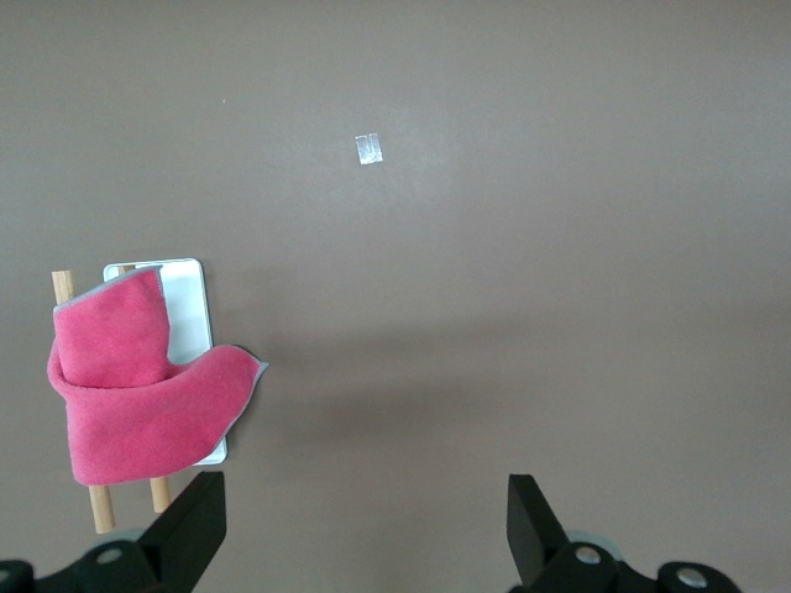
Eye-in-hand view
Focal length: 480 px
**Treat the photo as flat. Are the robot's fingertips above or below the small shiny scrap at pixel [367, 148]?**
below

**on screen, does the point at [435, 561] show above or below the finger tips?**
below

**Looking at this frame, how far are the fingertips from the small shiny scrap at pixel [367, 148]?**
427 mm

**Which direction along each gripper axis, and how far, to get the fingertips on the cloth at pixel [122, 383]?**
243 mm to the left, 36 mm down, 268 mm forward

